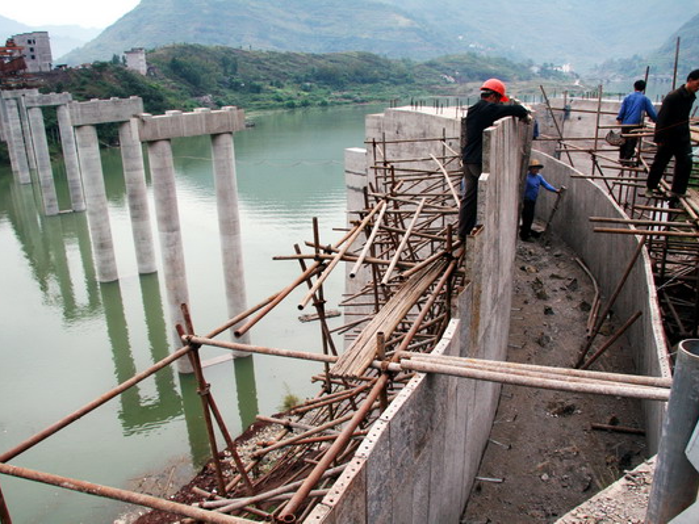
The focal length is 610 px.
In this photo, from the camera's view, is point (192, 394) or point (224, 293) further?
point (224, 293)

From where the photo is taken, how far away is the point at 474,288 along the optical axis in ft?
20.7

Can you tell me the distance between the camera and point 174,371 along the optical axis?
54.0 feet

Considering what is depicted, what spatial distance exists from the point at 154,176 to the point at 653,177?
472 inches

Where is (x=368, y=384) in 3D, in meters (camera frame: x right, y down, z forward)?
(0.19, 1.24, 6.24)

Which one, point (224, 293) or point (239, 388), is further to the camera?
point (224, 293)

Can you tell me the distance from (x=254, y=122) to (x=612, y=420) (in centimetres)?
6748

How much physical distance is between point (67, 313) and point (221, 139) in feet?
29.1

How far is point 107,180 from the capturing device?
1709 inches

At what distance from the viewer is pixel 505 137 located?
23.0ft

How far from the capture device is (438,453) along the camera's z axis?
5.64 m

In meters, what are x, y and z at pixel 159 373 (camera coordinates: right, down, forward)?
(-5.04, 2.97, 16.32)

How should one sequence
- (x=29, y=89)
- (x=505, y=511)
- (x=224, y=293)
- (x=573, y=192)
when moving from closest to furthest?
(x=505, y=511)
(x=573, y=192)
(x=224, y=293)
(x=29, y=89)

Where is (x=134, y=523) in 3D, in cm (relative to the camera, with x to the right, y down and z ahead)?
(-361, 439, 1032)

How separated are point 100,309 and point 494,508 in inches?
688

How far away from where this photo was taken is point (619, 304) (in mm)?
10291

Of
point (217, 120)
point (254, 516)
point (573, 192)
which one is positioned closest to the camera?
point (254, 516)

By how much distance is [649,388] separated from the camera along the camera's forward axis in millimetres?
3580

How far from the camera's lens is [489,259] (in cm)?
687

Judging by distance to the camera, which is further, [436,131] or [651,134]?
[436,131]

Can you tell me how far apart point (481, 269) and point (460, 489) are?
2445 mm

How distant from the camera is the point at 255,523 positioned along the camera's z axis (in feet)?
12.4

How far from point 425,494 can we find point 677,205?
6.18m
